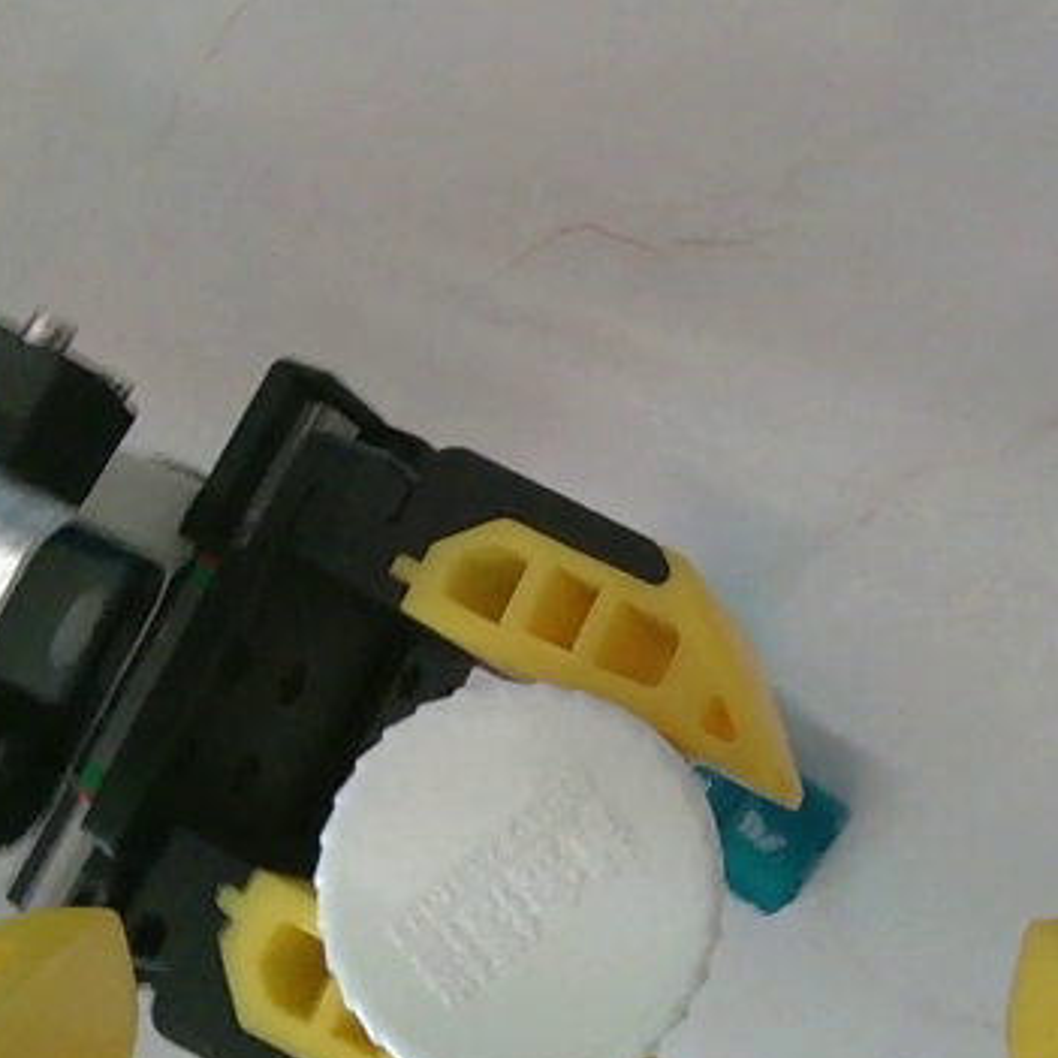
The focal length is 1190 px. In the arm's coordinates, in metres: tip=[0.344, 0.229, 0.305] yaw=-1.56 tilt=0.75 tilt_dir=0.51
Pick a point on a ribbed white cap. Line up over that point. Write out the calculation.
Ribbed white cap: at (516, 902)
Spot straight below the gripper: (667, 932)
Gap right in the picture ≈ -0.013 m
Gap up in the picture ≈ 0.002 m
Picture right, in the arm's axes = (cos(yaw), sin(yaw)) = (cos(-1.56), sin(-1.56)) = (0.011, -1.000)
Picture up, in the arm's axes = (-sin(yaw), cos(yaw)) = (1.000, 0.011)
Move = gap right * picture right + gap up * picture up = -0.013 * (0.011, -1.000) + 0.002 * (1.000, 0.011) = (0.002, 0.013) m
New position = tip + move = (0.344, 0.229) + (0.002, 0.013) = (0.346, 0.242) m
Length of the move = sqrt(0.002^2 + 0.013^2) = 0.013 m
Already lined up (within 0.02 m)? 0.013 < 0.02, so yes
